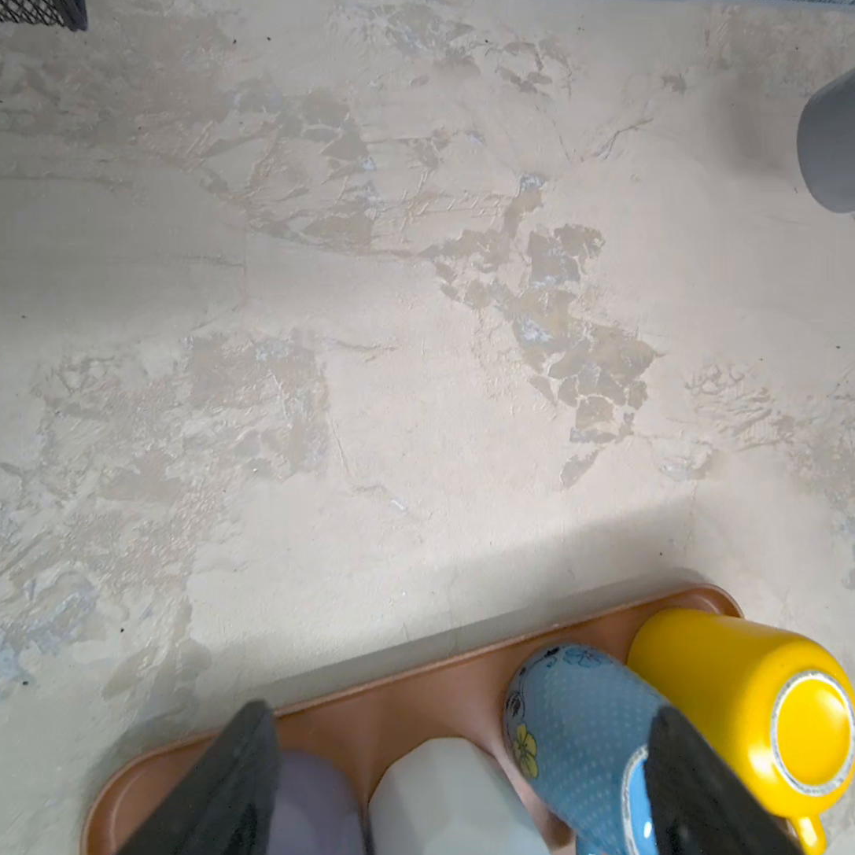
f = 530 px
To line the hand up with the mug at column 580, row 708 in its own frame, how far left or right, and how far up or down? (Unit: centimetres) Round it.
Right: 5 cm, then down: 14 cm
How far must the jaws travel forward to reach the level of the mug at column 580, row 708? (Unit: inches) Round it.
Roughly 4 in
